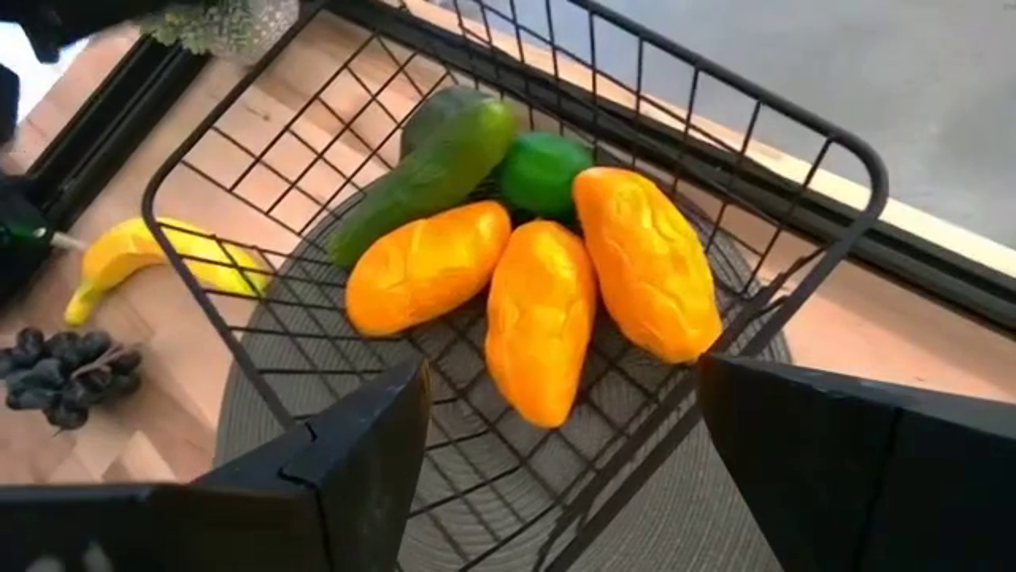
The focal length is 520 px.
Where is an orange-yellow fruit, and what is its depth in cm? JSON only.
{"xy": [424, 269], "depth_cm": 29.9}
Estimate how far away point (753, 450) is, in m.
0.086
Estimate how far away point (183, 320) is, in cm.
40.6
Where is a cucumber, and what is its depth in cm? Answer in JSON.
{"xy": [438, 173], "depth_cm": 31.6}
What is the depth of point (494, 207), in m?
0.315
